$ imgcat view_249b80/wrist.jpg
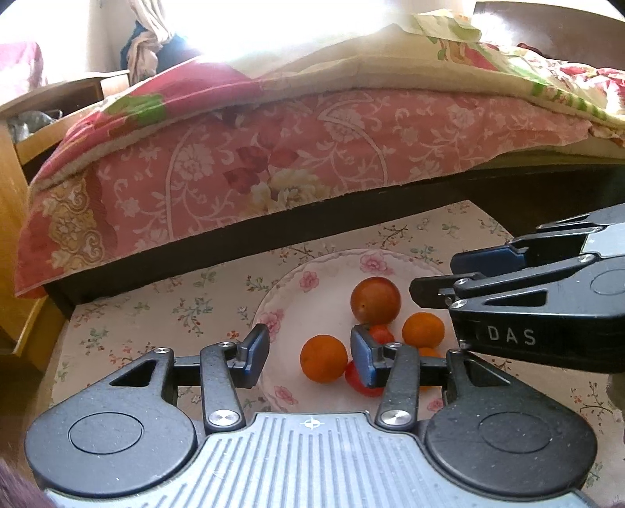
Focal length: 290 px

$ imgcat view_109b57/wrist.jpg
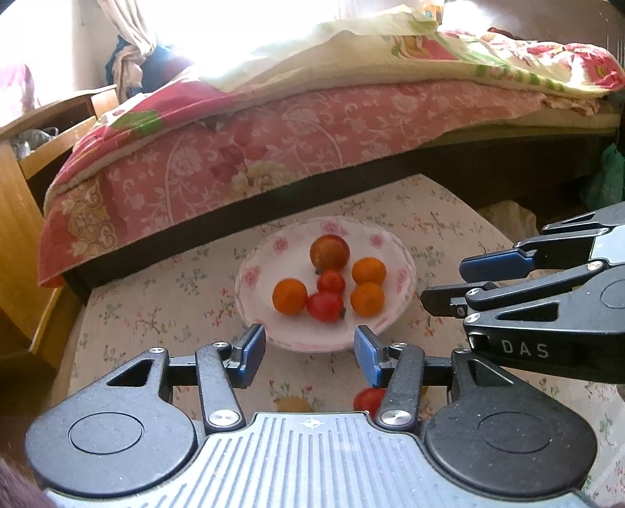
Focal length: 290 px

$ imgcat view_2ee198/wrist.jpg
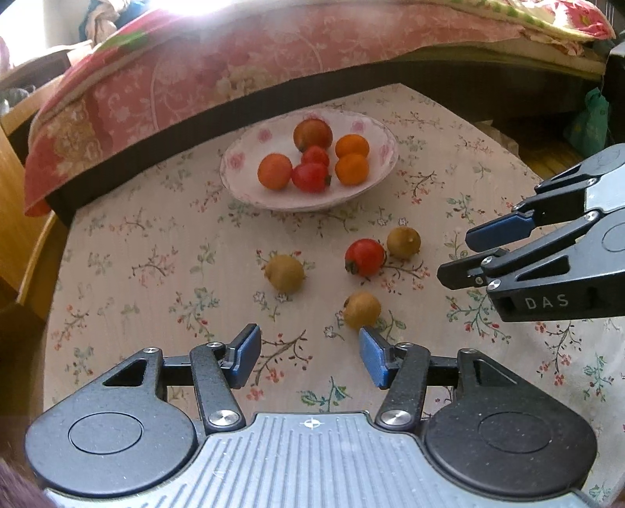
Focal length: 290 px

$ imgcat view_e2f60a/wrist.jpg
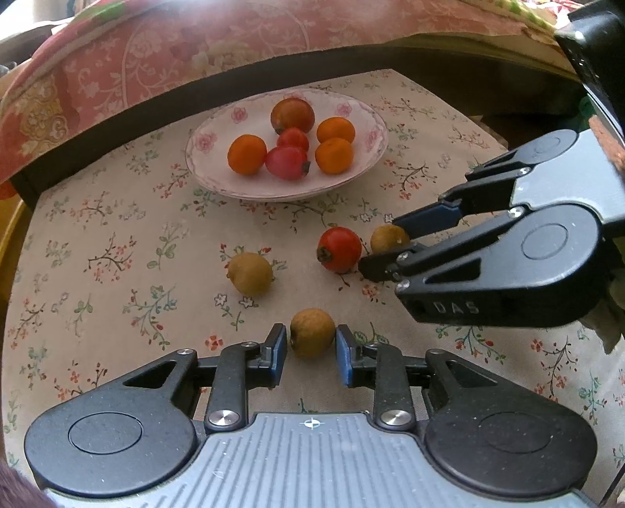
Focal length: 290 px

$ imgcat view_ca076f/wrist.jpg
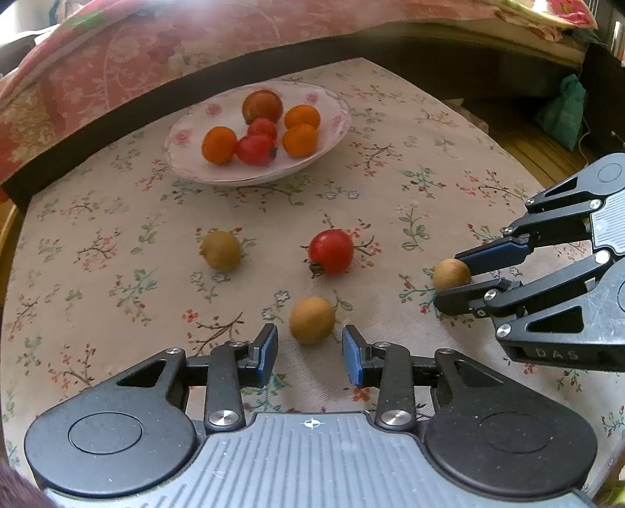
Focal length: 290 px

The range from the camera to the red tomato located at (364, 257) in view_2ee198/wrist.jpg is 205 millimetres.
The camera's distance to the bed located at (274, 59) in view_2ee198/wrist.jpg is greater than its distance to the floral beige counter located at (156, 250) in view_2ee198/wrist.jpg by 63 millimetres.
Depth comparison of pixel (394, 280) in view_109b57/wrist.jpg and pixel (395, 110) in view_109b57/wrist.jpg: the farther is pixel (395, 110) in view_109b57/wrist.jpg.
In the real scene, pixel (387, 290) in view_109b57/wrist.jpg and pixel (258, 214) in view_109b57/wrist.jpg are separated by 214 millimetres, point to point.
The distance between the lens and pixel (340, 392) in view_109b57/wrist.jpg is 230 millimetres.
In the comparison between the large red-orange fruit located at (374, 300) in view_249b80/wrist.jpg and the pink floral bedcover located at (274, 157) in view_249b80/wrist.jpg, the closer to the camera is the large red-orange fruit.
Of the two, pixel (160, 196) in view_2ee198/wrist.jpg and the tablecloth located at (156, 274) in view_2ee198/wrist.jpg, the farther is pixel (160, 196) in view_2ee198/wrist.jpg.
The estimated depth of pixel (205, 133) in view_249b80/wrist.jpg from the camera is 263 millimetres.
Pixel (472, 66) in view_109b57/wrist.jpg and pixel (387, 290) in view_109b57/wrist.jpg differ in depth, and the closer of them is pixel (387, 290) in view_109b57/wrist.jpg.
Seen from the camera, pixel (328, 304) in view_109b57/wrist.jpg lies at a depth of 263 millimetres.
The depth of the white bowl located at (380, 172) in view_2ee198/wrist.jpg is 254 millimetres.
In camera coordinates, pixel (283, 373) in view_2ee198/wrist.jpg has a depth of 184 millimetres.
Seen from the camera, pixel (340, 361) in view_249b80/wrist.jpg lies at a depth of 201 millimetres.
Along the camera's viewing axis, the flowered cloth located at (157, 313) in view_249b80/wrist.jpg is 284 millimetres out.
